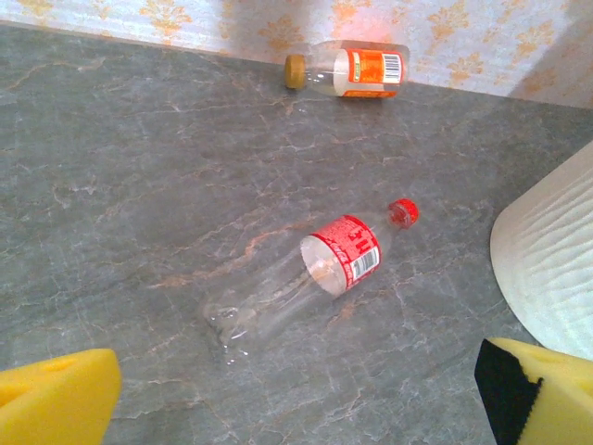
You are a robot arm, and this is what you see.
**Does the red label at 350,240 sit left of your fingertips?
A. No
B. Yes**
A

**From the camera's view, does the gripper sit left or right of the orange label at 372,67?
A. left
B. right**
A

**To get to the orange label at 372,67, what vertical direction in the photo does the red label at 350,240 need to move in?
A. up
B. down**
A

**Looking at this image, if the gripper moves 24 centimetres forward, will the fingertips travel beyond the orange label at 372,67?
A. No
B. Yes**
A

